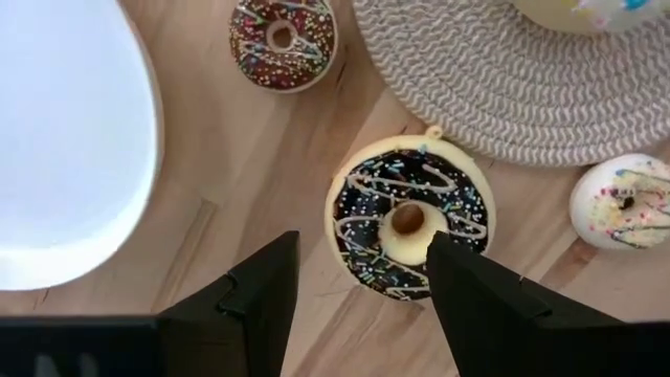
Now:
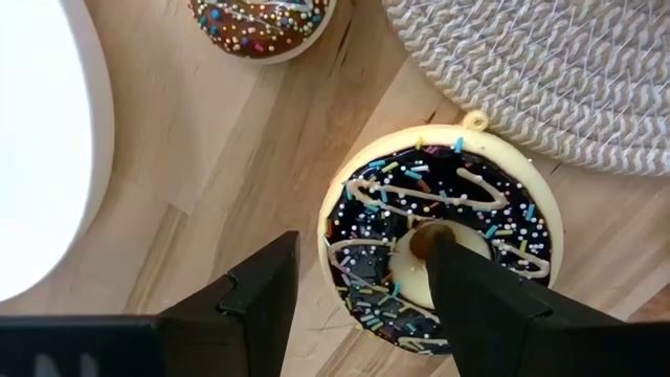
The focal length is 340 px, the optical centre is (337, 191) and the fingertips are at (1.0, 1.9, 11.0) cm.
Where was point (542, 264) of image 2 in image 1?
[482, 228]
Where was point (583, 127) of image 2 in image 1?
[506, 135]
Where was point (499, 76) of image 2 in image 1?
[450, 101]
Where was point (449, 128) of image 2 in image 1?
[417, 137]
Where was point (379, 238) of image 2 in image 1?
[371, 215]
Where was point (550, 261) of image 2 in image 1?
[486, 226]
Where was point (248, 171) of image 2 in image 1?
[268, 170]
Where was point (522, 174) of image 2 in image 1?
[467, 168]
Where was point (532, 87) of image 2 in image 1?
[471, 108]
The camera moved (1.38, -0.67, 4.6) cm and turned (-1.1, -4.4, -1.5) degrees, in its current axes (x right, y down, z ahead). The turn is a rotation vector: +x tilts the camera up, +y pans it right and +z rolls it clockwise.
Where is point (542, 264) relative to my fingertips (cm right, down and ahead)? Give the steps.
Same point in image 1: (482, 228)
Lens distortion: small
Corrected for the turn = (482, 228) rotated by (1.1, 4.4, 1.5) degrees = (513, 227)
Shift in y = 227 - 264 = -37 px
Pixels from centre = 227 - 191 = 36 px
Depth = (focal length · move down - pixels from centre · move ahead) / shift = (340 · (-0.67) - 36 · 4.6) / (-37) = (-227.8 - 165.6) / (-37) = -393.4 / (-37) = 10.6 cm
Right of the camera = (x - centre x) · depth / focal length = (542 - 337) · 10.6 / 340 = 6.4 cm
Down from the camera = (y - centre y) · depth / focal length = (264 - 191) · 10.6 / 340 = 2.3 cm
From the fingertips = (right, down, depth) - fingertips = (6.4, 2.3, 10.6) - (1.0, 1.9, 11.0) = (5.4, 0.4, -0.4) cm
Would the fingertips close on that exact spot? no
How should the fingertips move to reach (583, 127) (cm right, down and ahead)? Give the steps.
Same point in image 1: (506, 135)
Lens distortion: small
Corrected for the turn = (506, 135) rotated by (1.1, 4.4, 1.5) degrees = (542, 131)
Shift in x = 542 - 583 = -41 px
Pixels from centre = 542 - 337 = 205 px
Depth = (focal length · move right - pixels from centre · move ahead) / shift = (340 · 1.38 - 205 · 4.6) / (-41) = (469.2 - 943) / (-41) = -473.8 / (-41) = 11.6 cm
Right of the camera = (x - centre x) · depth / focal length = (583 - 337) · 11.6 / 340 = 8.4 cm
Down from the camera = (y - centre y) · depth / focal length = (127 - 191) · 11.6 / 340 = -2.2 cm
From the fingertips = (right, down, depth) - fingertips = (8.4, -2.2, 11.6) - (1.0, 1.9, 11.0) = (7.4, -4.1, 0.6) cm
Would the fingertips close on that exact spot? no
